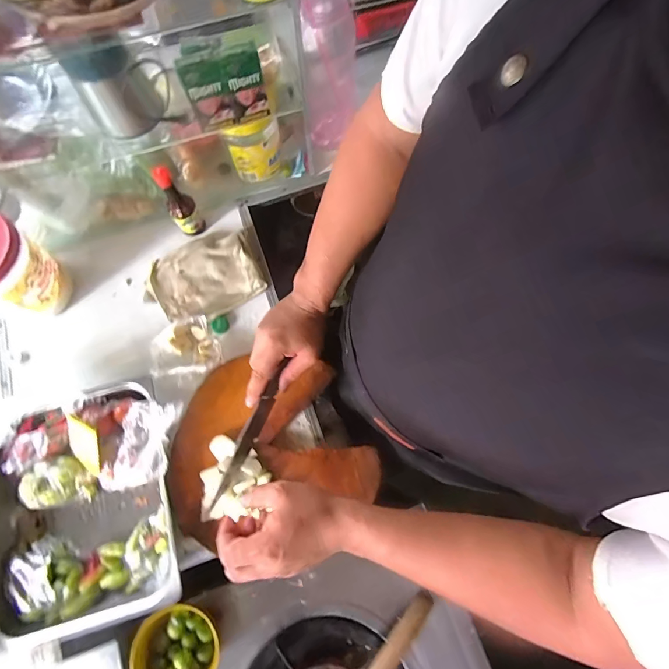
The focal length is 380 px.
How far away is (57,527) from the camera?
58.5cm

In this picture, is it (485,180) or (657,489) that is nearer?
(657,489)

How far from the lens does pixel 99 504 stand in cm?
58.1

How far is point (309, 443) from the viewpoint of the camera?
0.61 meters

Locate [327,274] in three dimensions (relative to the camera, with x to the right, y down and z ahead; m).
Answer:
(-0.009, -0.077, 0.494)

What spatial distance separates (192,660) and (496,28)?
74.9 cm

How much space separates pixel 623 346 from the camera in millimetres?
190

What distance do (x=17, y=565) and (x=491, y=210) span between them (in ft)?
2.39

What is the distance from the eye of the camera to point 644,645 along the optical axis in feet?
0.84

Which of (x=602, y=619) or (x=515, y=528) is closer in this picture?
(x=602, y=619)

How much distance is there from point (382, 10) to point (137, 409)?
96.5 centimetres

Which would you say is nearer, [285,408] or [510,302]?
[510,302]

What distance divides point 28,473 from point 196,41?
0.65m

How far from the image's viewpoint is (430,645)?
0.60 metres

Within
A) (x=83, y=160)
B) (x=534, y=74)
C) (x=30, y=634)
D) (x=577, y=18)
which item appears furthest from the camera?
(x=83, y=160)

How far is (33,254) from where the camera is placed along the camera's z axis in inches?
23.38

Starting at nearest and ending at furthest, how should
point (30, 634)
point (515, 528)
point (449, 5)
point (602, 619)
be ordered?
point (449, 5), point (602, 619), point (515, 528), point (30, 634)

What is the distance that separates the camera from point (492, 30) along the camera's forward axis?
0.21m

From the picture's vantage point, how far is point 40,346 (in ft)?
2.17

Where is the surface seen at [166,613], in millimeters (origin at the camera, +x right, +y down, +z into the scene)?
(-234, 390, 533)

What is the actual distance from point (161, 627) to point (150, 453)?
0.24 metres

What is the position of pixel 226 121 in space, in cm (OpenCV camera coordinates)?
(-16.7, -32.9, 58.9)
